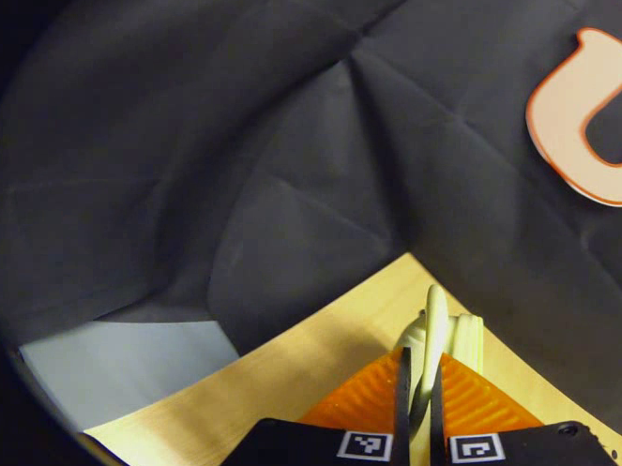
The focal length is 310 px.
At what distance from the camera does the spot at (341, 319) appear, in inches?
18.4 inches
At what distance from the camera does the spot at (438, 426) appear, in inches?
2.8 inches
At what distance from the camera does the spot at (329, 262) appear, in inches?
30.7 inches
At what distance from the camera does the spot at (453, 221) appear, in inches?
22.4 inches
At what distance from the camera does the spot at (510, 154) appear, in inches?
16.9 inches
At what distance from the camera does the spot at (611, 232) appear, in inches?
13.2 inches
